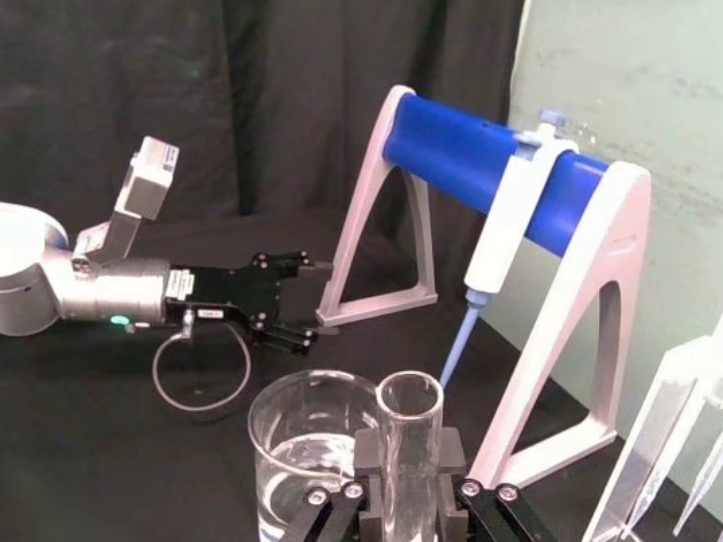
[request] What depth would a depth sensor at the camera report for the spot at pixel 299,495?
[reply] 310 mm.
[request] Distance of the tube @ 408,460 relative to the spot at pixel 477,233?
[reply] 962 mm.
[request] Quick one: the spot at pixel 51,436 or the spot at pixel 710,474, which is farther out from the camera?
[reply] The spot at pixel 51,436.
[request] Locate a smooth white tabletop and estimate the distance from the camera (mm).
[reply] Not visible.
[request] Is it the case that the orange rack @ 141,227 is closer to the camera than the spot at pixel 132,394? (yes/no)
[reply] Not in view.
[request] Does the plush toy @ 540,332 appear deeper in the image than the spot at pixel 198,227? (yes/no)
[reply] Not in the image.
